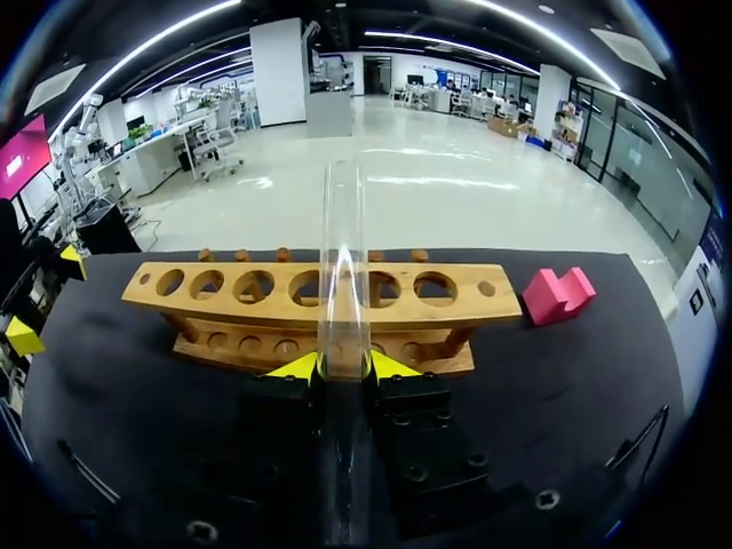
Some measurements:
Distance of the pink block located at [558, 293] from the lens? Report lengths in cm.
15.8 centimeters.
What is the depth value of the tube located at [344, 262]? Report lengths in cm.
10.1 centimeters.
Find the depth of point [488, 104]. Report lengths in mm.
4486 millimeters.
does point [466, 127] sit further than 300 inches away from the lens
No.
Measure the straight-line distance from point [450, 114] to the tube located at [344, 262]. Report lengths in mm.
6774 millimeters.
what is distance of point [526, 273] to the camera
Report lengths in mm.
227 millimeters.
